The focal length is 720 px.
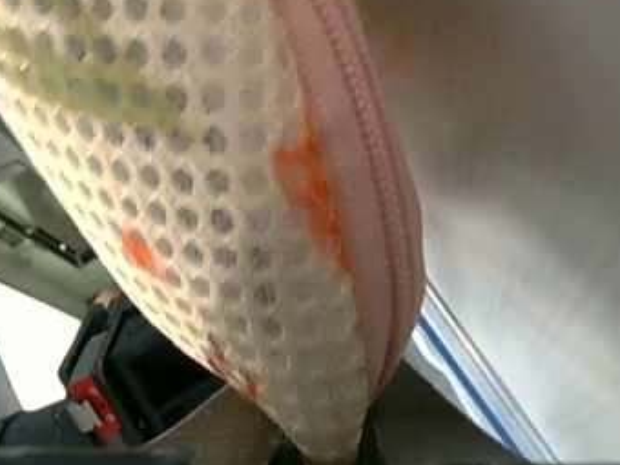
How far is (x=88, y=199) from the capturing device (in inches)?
3.19

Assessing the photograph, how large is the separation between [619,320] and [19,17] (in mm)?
109

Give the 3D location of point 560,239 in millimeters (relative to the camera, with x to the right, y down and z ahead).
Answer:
(47, 1, 131)

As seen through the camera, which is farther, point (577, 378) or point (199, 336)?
point (577, 378)

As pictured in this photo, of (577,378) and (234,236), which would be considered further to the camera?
(577,378)

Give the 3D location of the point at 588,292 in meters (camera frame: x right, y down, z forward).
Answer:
(0.053, 0.011, 0.135)

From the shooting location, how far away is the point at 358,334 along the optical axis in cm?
8.3

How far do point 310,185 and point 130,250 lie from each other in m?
0.023

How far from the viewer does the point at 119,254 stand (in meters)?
0.085

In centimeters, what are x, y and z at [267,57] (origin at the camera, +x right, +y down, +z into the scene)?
(-0.4, -1.7, 6.8)

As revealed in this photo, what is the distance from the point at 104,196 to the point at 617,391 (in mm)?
126

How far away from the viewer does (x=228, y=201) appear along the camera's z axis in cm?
7.4

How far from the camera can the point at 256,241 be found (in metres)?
0.076

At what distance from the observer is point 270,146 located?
0.071m

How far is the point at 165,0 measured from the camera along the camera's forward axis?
0.066 m

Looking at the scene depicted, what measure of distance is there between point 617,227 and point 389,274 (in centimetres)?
4.4

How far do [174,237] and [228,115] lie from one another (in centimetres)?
1.6

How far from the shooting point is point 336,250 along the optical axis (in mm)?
77

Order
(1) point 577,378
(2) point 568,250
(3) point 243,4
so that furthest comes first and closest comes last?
(1) point 577,378 → (2) point 568,250 → (3) point 243,4

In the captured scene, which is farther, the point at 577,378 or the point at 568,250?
the point at 577,378

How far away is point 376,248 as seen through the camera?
0.079m

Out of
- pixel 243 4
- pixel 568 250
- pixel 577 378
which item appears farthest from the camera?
pixel 577 378
